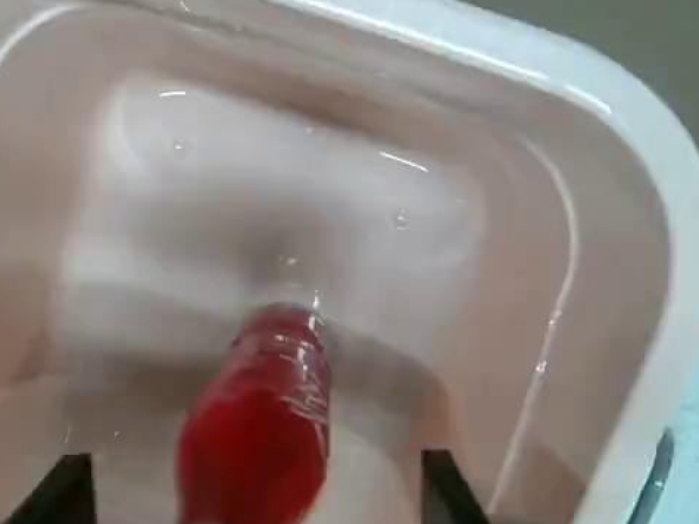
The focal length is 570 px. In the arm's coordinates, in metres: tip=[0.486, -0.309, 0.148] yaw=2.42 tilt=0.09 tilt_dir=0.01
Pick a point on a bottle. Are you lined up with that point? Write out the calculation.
Bottle: pixel (262, 432)
Spot straight below the gripper: (269, 423)
Offset right in the picture ~ -0.002 m
Offset up in the picture ~ -0.002 m
Picture right, in the arm's axes = (cos(yaw), sin(yaw)) = (cos(2.42), sin(2.42)) = (-0.751, 0.661)
Picture up, in the arm's axes = (-sin(yaw), cos(yaw)) = (-0.661, -0.751)
Move = offset right * picture right + offset up * picture up = -0.002 * (-0.751, 0.661) + (-0.002) * (-0.661, -0.751) = (0.003, 0.000) m
Target = tip + move = (0.486, -0.309) + (0.003, 0.000) = (0.489, -0.309) m
Length of the move = sqrt(0.003**2 + 0.000**2) = 0.003 m
Lined up (within 0.02 m)? 0.003 < 0.02, so yes
